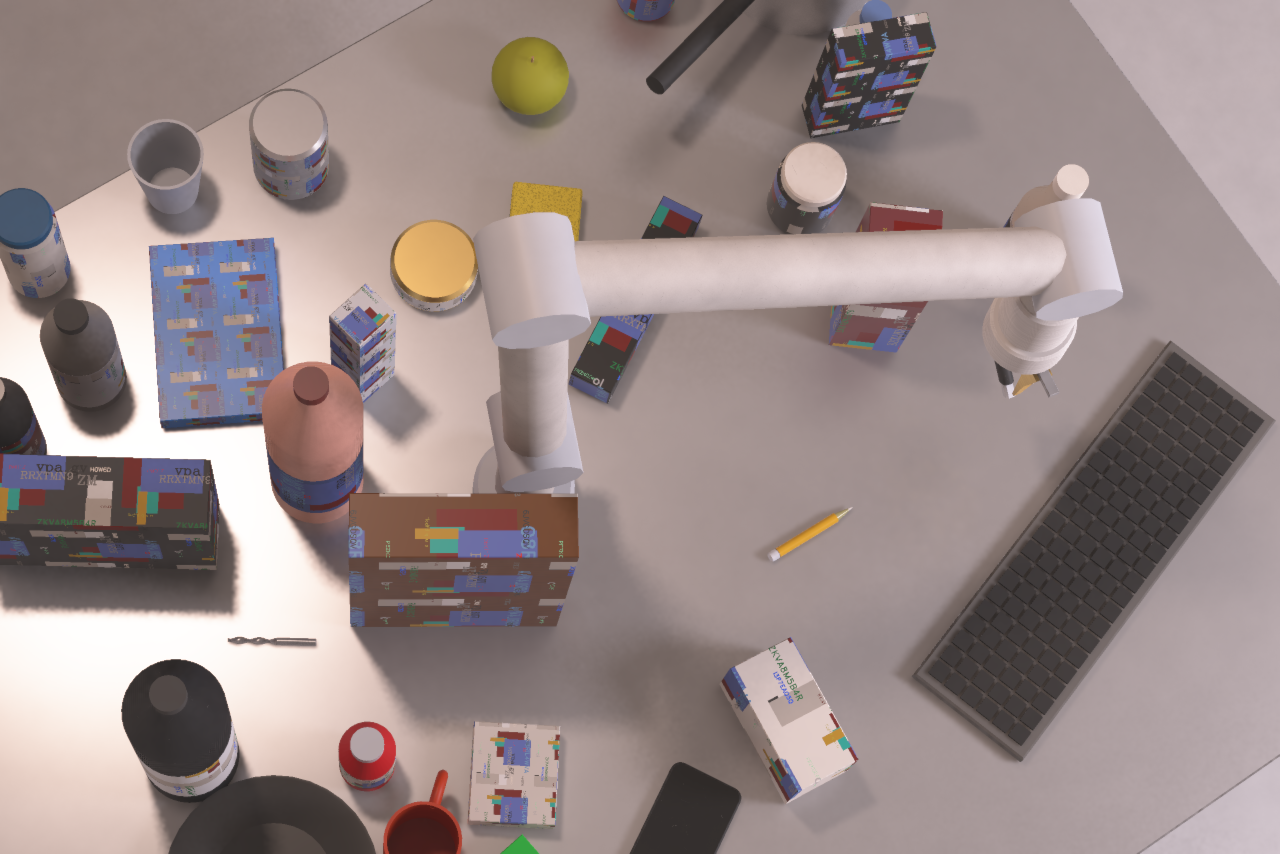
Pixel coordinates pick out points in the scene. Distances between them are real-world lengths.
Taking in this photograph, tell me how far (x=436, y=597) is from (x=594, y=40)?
636 millimetres

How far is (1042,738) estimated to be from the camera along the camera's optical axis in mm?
2582

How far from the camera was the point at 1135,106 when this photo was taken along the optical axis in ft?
9.104

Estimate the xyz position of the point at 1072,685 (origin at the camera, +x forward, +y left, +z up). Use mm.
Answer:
(2585, -411, -246)

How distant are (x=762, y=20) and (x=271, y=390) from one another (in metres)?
0.705

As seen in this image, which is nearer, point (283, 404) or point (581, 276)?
point (581, 276)

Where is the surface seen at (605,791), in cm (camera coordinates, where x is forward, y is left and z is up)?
(252.8, 3.2, -33.9)

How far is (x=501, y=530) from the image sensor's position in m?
2.295

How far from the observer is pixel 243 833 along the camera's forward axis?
2.481 meters

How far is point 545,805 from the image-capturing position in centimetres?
249.0

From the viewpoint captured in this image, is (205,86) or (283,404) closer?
(283,404)

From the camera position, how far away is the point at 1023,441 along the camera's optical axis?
266.3cm

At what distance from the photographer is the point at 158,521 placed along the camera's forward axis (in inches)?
94.30

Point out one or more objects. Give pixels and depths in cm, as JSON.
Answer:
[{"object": "bottle", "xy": [181, 729], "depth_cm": 223.7}]

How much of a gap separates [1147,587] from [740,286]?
0.752 m

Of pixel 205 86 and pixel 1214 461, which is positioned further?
pixel 205 86

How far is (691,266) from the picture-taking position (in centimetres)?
202.5

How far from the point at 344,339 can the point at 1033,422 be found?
692mm
